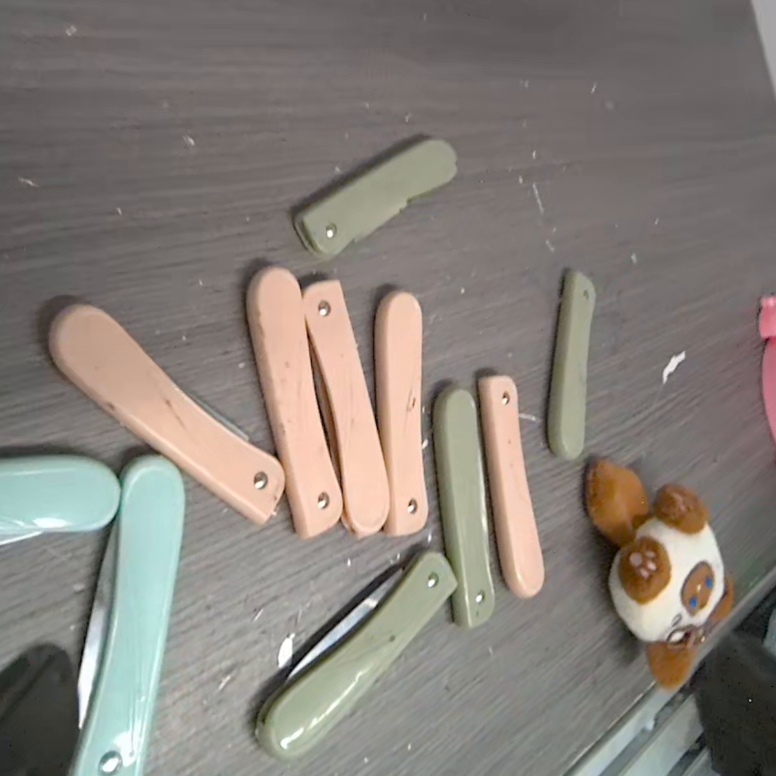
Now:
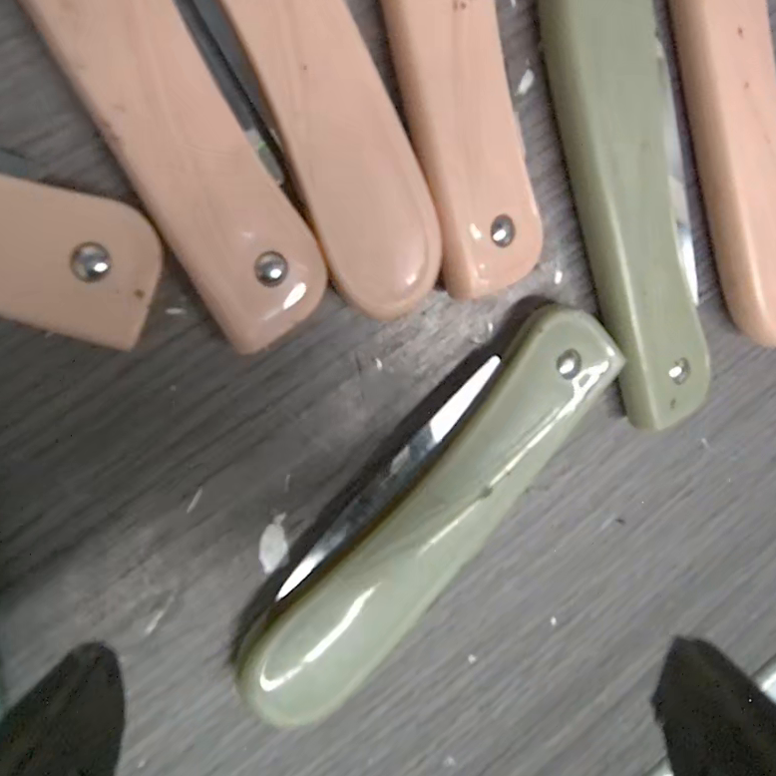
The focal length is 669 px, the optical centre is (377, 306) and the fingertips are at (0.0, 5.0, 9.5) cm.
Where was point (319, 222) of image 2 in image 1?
[344, 485]
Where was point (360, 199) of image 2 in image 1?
[362, 478]
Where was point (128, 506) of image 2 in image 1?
[229, 609]
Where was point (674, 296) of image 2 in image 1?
[479, 556]
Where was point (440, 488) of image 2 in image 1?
[370, 632]
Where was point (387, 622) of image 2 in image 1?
[335, 707]
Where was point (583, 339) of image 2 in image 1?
[440, 568]
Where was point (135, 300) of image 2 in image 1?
[272, 500]
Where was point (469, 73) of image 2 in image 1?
[408, 436]
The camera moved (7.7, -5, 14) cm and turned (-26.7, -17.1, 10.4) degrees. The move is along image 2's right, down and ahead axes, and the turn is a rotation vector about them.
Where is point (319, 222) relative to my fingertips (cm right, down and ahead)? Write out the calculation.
In image 1: (344, 485)
Lens distortion: small
Without the rotation = (344, 485) rotated by (26.7, 17.1, -10.4) degrees = (554, 151)
Disparity in x = 554 - 319 = 235 px
Pixels from centre = 554 - 377 = 177 px
Depth = (focal length × move right - pixels from centre × move ahead) / disparity = (669 × 7.7 - 177 × 14) / 235 = (5151.3 - 2478) / 235 = 2673.3 / 235 = 11.4 cm
Right of the camera = (x - centre x) × depth / focal length = (319 - 377) × 11.4 / 669 = -1.0 cm
Down from the camera = (y - centre y) × depth / focal length = (222 - 306) × 11.4 / 669 = -1.4 cm
From the fingertips = (right, down, depth) - fingertips = (-1.0, -1.4, 11.4) - (0.0, 5.0, 9.5) = (-1.0, -6.4, 1.9) cm
If I closed now, would that point be between the fingertips? no
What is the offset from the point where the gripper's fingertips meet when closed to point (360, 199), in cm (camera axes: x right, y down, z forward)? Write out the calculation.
In image 1: (362, 478)
Lens distortion: small
Without the rotation = (362, 478) rotated by (26.7, 17.1, -10.4) degrees = (572, 141)
Disparity in x = 572 - 360 = 212 px
Pixels from centre = 572 - 377 = 195 px
Depth = (focal length × move right - pixels from centre × move ahead) / disparity = (669 × 7.7 - 195 × 14) / 212 = (5151.3 - 2730) / 212 = 2421.3 / 212 = 11.4 cm
Right of the camera = (x - centre x) × depth / focal length = (360 - 377) × 11.4 / 669 = -0.3 cm
Down from the camera = (y - centre y) × depth / focal length = (199 - 306) × 11.4 / 669 = -1.8 cm
From the fingertips = (right, down, depth) - fingertips = (-0.3, -1.8, 11.4) - (0.0, 5.0, 9.5) = (-0.3, -6.8, 1.9) cm
If I closed now, would that point be between the fingertips? no
